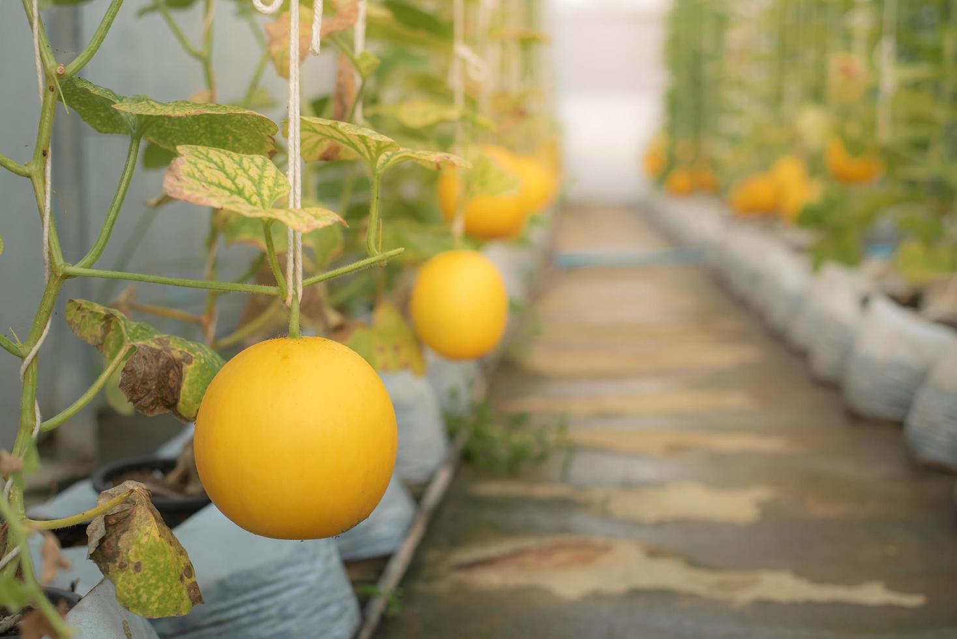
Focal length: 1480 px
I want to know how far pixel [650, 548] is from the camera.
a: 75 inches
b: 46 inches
a: 75 inches
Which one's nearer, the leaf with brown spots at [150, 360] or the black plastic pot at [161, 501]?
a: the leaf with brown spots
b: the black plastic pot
a: the leaf with brown spots
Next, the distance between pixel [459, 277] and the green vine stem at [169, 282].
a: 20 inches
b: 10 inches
a: 20 inches
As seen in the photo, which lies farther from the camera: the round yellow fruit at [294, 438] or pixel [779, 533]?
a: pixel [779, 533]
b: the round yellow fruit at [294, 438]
a: pixel [779, 533]
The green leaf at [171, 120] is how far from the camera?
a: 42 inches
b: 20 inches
a: 42 inches
